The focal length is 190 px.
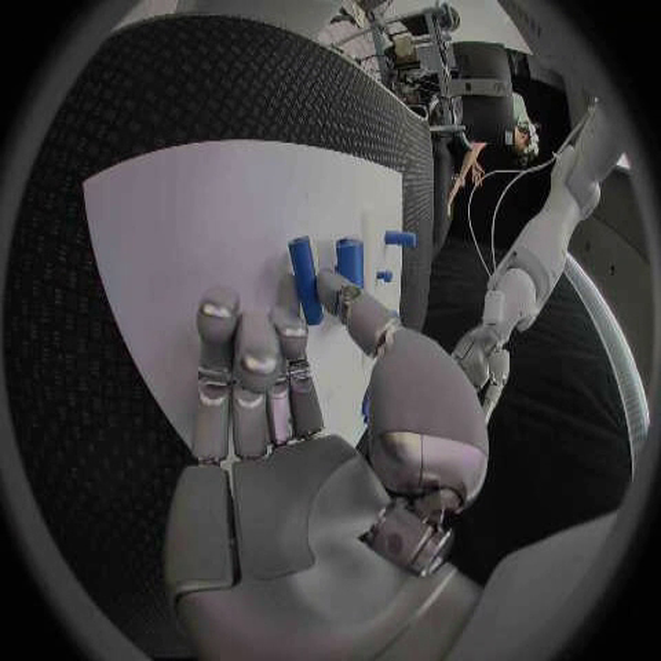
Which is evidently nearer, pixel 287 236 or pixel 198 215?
pixel 198 215

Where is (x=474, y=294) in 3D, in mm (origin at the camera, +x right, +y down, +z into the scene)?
(1336, -257, 1330)

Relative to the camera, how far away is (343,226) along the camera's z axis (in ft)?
0.56

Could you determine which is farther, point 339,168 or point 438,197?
point 438,197

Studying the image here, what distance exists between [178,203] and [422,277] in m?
0.61

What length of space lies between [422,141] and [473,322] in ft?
3.98

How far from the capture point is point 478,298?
1282 mm

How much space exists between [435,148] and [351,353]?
1.33 meters

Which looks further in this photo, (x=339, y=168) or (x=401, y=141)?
(x=401, y=141)

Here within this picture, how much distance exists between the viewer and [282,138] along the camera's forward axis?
4.04 inches

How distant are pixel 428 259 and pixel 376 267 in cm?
47.9

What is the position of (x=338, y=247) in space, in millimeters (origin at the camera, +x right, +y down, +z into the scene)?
(10, -53, 143)

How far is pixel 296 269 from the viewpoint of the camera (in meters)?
0.12

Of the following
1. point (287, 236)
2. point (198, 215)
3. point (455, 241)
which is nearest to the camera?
point (198, 215)

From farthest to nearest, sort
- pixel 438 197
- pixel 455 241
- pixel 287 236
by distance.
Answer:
pixel 455 241, pixel 438 197, pixel 287 236

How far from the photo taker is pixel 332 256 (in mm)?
167

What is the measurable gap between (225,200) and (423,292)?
650mm

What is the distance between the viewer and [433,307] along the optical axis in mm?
1327

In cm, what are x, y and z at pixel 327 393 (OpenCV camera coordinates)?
(0.2, 5.8, 20.8)

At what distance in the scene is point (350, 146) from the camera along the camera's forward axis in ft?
0.52

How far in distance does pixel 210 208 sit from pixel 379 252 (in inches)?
8.05

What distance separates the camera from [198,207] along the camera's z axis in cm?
7.6

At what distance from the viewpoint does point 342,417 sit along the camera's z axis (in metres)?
0.26
